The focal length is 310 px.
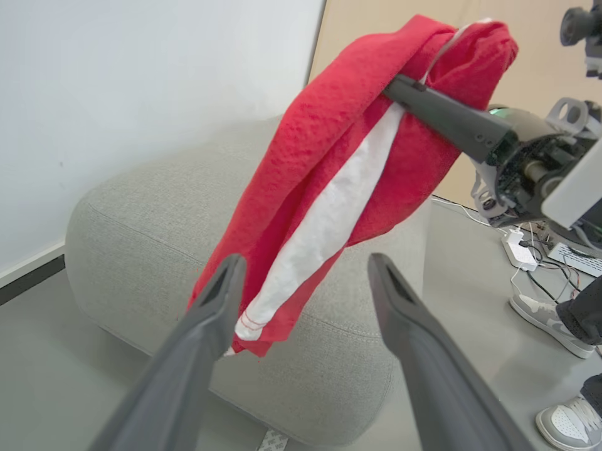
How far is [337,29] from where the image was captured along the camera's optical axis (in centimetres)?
141.6

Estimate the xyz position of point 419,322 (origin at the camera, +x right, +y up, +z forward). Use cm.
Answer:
(3.0, -2.5, 7.7)

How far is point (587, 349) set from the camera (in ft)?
2.673

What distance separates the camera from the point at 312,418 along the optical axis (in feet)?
1.306

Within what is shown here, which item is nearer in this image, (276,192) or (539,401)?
(276,192)

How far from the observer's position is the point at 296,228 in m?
0.204

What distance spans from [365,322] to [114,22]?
74.4 centimetres

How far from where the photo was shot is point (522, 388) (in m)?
0.717

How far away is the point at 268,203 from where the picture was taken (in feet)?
0.633

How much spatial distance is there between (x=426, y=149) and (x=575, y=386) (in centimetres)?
97.0

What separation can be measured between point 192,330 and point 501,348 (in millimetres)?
986

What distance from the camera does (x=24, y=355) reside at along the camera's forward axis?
538 millimetres

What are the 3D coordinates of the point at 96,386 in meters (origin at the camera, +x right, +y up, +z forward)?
(-0.371, -0.292, 0.525)

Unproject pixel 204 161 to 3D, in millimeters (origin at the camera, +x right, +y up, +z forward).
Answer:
(-172, 114, 548)

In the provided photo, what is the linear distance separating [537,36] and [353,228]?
1.449m

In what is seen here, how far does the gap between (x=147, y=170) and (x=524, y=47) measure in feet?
4.652

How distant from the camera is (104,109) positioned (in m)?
0.672

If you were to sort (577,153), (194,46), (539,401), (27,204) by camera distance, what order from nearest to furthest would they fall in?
(577,153)
(27,204)
(539,401)
(194,46)

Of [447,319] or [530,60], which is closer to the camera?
[447,319]

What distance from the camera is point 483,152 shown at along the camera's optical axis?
172 mm

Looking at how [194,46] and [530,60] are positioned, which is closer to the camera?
[194,46]

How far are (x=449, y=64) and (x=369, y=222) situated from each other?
10.4 cm

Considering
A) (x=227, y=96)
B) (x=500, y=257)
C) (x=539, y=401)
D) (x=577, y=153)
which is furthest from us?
(x=500, y=257)
